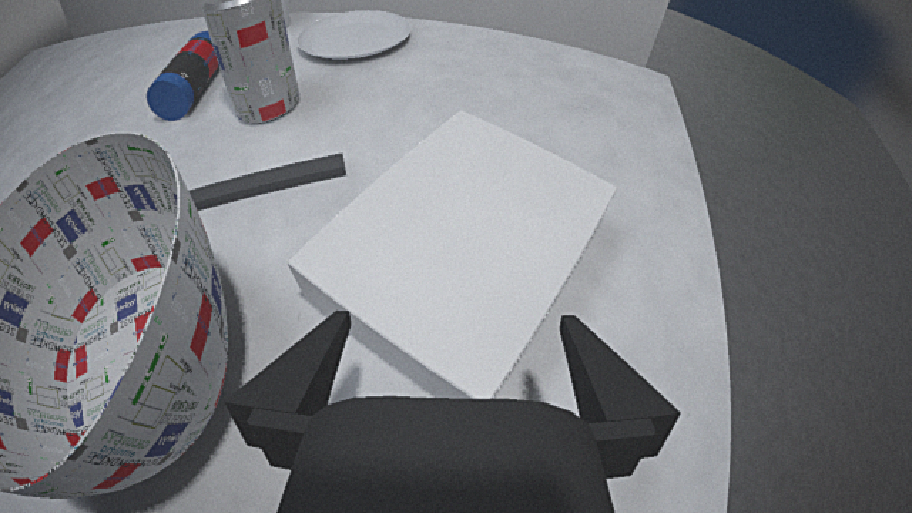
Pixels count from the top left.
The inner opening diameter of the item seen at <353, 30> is 13.3 cm.
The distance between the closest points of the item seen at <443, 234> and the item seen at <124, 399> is 3.7 cm.
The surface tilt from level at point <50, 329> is 68°.
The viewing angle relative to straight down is 34°.
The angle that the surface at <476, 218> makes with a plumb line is 90°.
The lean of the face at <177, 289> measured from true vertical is 1°.
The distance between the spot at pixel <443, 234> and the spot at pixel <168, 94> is 32.5 cm.
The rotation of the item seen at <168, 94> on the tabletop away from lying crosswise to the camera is 86°.
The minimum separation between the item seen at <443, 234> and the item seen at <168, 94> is 25.3 cm.
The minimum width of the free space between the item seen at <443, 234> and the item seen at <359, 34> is 16.9 cm.
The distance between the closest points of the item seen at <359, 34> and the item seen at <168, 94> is 8.9 cm.
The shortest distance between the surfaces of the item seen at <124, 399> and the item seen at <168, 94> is 17.0 cm.
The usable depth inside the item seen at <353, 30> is 1.1 cm.
